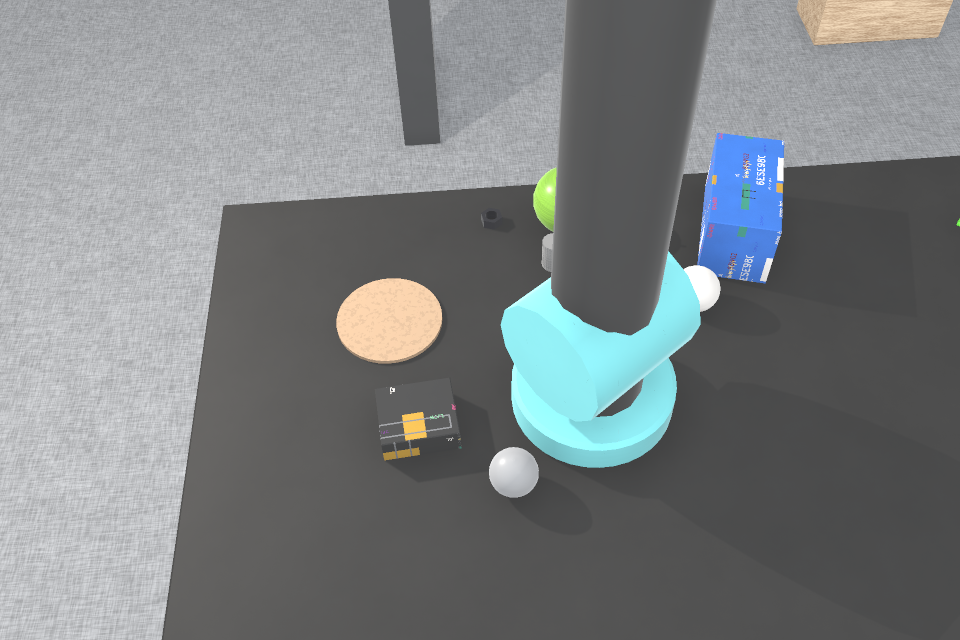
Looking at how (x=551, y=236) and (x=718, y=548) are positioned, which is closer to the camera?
(x=718, y=548)

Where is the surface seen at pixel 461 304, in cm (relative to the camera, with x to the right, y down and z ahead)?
(-1.7, -1.5, 89.4)

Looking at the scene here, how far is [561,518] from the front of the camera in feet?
2.473

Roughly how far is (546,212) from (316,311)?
0.783 feet

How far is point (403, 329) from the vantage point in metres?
0.872

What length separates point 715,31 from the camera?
8.302 feet

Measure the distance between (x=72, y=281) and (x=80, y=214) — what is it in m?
0.206

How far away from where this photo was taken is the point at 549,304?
0.688 meters

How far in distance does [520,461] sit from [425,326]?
0.187 m

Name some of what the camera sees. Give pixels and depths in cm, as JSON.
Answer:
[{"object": "coaster", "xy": [389, 320], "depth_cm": 87.9}]

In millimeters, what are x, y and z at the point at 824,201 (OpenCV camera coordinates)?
(351, -121, 966)

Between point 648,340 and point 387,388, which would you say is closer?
point 648,340

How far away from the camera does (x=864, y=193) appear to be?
97.2cm

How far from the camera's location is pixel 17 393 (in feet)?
6.083

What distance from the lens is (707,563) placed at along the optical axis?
2.385ft

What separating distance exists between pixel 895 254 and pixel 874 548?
320 mm

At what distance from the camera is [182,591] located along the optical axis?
724 mm

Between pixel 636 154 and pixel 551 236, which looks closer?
pixel 636 154
